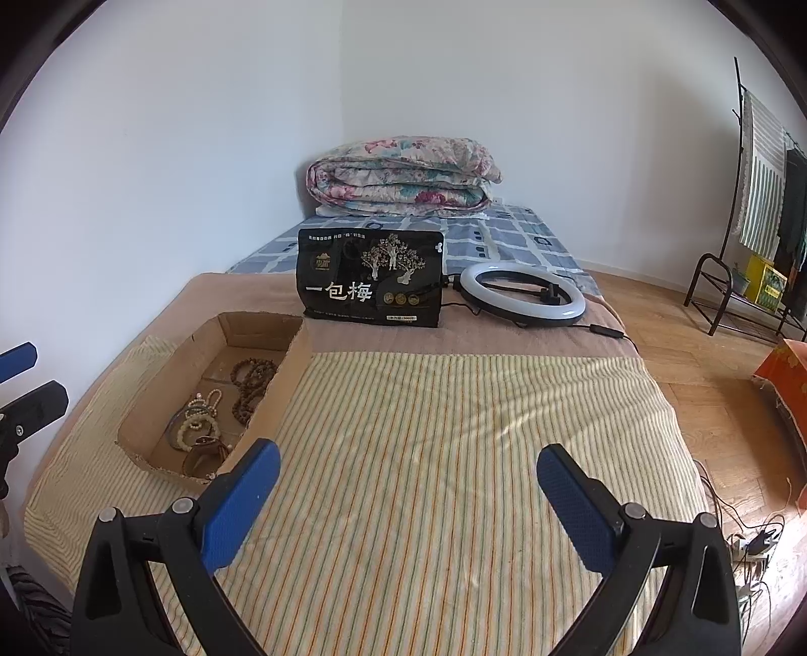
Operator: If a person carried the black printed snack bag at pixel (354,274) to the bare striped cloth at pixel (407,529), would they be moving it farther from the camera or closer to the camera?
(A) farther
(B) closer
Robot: (B) closer
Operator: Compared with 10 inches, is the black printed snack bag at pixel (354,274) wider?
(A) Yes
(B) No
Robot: (B) No
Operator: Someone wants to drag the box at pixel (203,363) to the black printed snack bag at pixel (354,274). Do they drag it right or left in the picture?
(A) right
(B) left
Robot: (A) right
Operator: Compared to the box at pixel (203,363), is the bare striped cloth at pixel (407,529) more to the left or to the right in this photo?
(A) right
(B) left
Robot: (A) right
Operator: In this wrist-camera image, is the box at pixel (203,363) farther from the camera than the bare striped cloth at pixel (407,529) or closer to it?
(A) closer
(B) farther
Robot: (B) farther
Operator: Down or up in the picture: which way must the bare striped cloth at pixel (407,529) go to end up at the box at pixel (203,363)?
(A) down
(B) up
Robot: (B) up
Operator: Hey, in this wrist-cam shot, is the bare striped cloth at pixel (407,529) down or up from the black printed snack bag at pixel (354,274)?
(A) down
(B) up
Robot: (A) down
